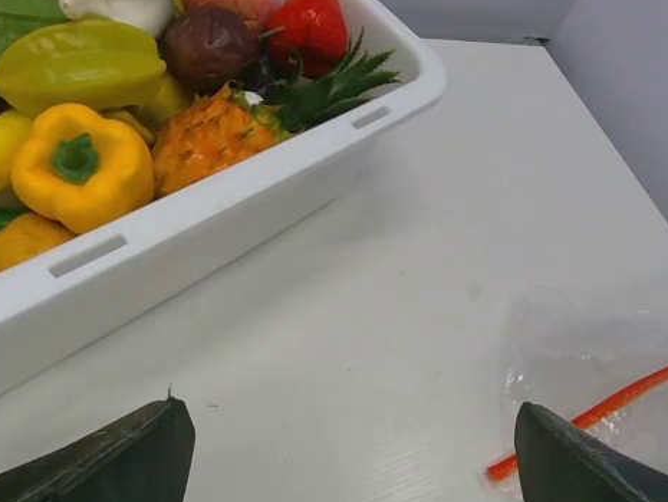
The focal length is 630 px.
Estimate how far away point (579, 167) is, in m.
0.737
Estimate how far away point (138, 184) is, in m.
0.378
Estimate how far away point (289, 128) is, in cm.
43.2
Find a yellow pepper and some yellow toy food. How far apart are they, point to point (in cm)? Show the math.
Yellow pepper: at (85, 170), depth ≈ 36.1 cm
Yellow toy food: at (33, 235), depth ≈ 37.1 cm
Offset in the image plane ≈ 5.1 cm
Depth offset = 37.1 - 36.1 = 1.0 cm
Straight-line distance = √(offset in the image plane² + depth offset²) = √(5.1² + 1.0²) = 5.2 cm
